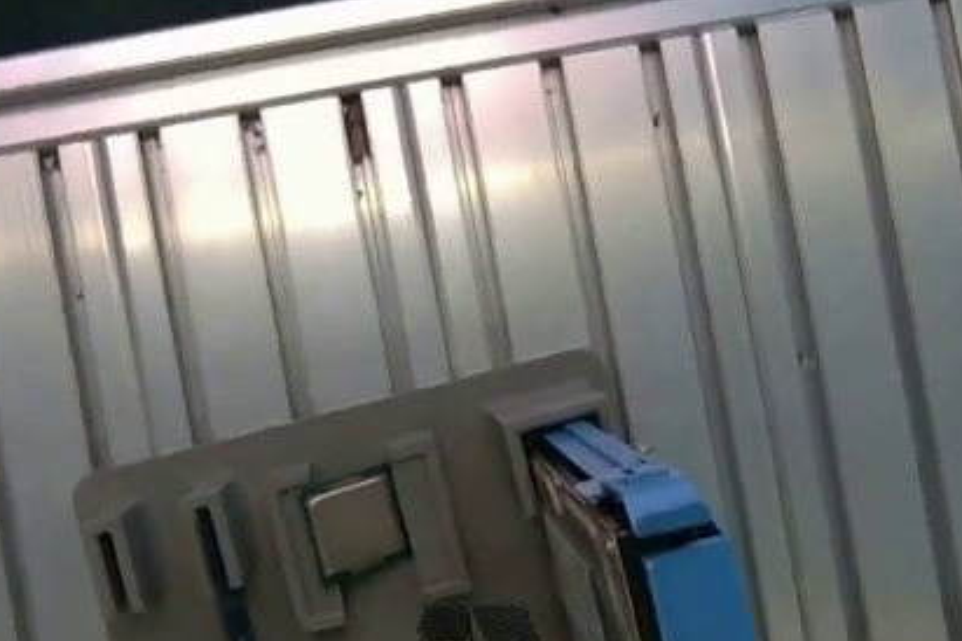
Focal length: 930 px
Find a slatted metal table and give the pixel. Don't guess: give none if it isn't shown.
(x=792, y=230)

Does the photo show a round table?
no

